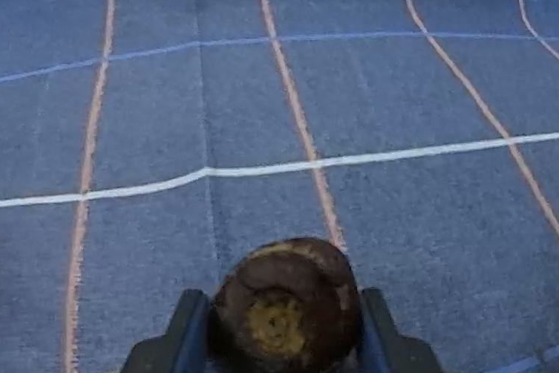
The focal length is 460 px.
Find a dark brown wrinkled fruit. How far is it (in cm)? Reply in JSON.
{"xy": [286, 307], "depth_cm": 10.4}
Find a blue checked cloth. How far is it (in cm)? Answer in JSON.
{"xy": [85, 103], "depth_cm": 19.3}
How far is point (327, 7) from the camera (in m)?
0.246
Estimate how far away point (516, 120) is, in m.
0.194
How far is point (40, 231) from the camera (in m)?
0.147
